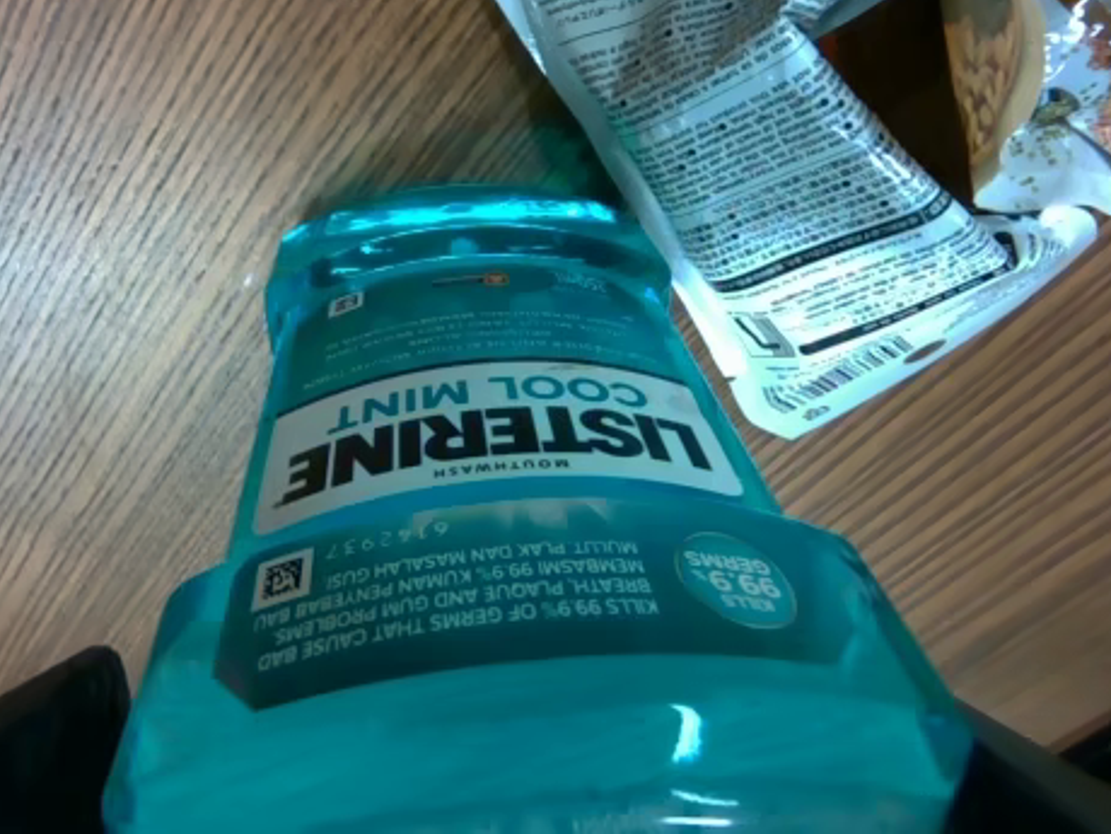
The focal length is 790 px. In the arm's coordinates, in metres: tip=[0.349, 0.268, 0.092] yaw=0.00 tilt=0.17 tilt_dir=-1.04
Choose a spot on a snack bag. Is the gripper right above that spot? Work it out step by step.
Snack bag: pixel (1104, 51)
Spot straight below the gripper: (448, 311)
Gap right in the picture ≈ 0.108 m
Gap up in the picture ≈ 0.060 m
Picture right, in the arm's axes = (cos(yaw), sin(yaw)) = (cos(0.00), sin(0.00)) = (1.000, 0.000)
Picture up, in the arm's axes = (-sin(yaw), cos(yaw)) = (0.000, 1.000)
Move = gap right × picture right + gap up × picture up = 0.108 × (1.000, 0.000) + 0.060 × (0.000, 1.000) = (0.108, 0.060) m
Target = tip + move = (0.349, 0.268) + (0.108, 0.060) = (0.457, 0.328) m
Length of the move = √(0.108² + 0.060²) = 0.124 m
Lined up (within 0.02 m)? 0.124 ≥ 0.02, so no
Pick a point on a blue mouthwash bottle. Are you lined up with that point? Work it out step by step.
Blue mouthwash bottle: pixel (520, 636)
Spot straight below the gripper: (448, 311)
Gap right in the picture ≈ 0.002 m
Gap up in the picture ≈ 0.030 m (measured parallel to the ground, though from here the point appears below the landing spot)
Picture right, in the arm's axes = (cos(yaw), sin(yaw)) = (cos(0.00), sin(0.00)) = (1.000, 0.000)
Picture up, in the arm's axes = (-sin(yaw), cos(yaw)) = (0.000, 1.000)
Move = gap right × picture right + gap up × picture up = 0.002 × (1.000, 0.000) + 0.030 × (0.000, 1.000) = (0.002, 0.030) m
Target = tip + move = (0.349, 0.268) + (0.002, 0.030) = (0.351, 0.298) m
Length of the move = √(0.002² + 0.030²) = 0.030 m
Lined up (within 0.02 m)? 0.030 ≥ 0.02, so no
